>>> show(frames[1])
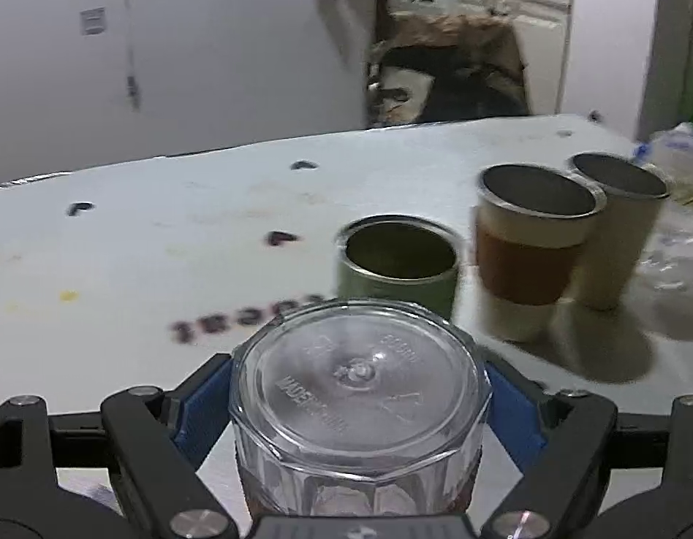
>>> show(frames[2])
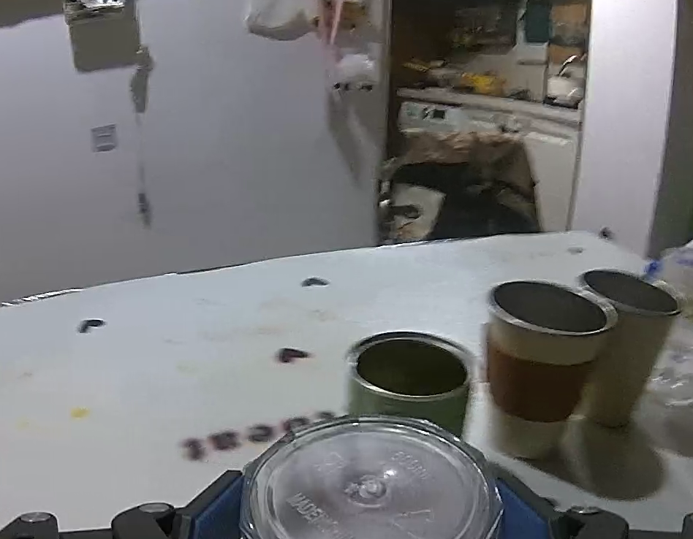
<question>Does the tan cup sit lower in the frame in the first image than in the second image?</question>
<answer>No</answer>
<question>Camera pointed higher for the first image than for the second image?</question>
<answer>No</answer>
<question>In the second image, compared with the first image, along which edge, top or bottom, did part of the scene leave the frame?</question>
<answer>Bottom</answer>
